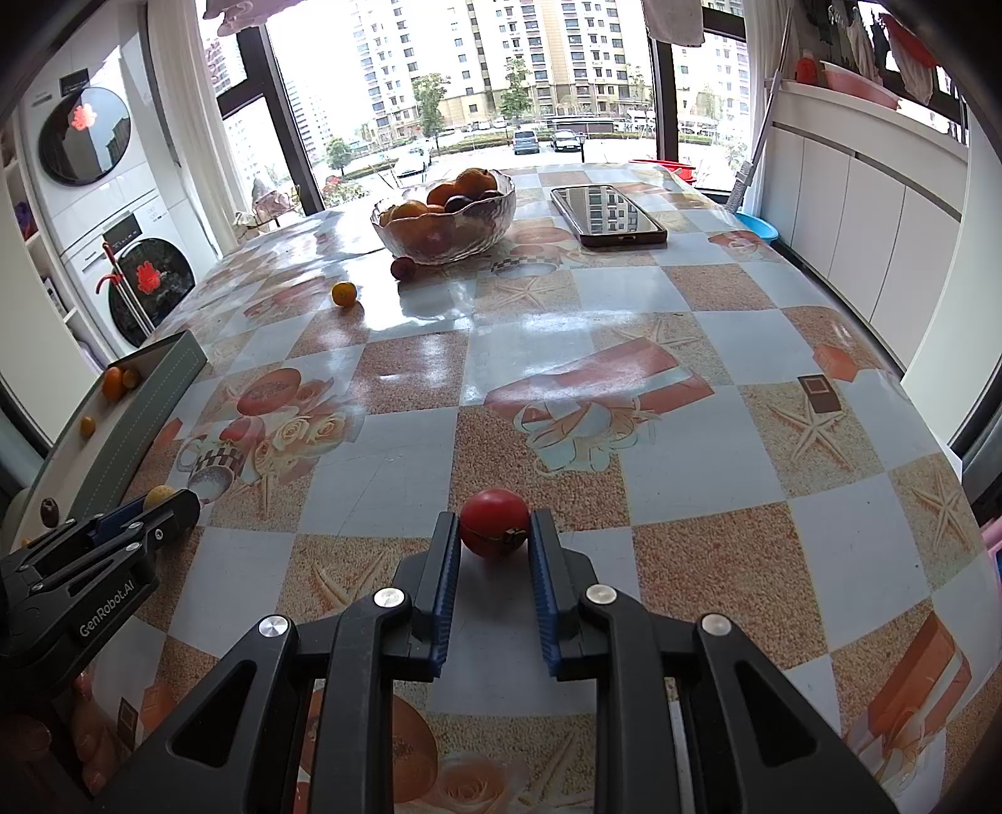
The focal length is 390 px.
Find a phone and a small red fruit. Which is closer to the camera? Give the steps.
Phone: at (600, 213), depth: about 29.7 cm
Small red fruit: at (495, 515), depth: about 11.3 cm
Depths: 11.3 < 29.7
Closer to the camera: small red fruit
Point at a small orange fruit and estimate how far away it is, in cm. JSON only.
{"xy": [412, 207], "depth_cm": 25.6}
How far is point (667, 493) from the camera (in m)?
0.129
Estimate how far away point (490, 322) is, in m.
0.217
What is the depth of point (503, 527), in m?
0.113
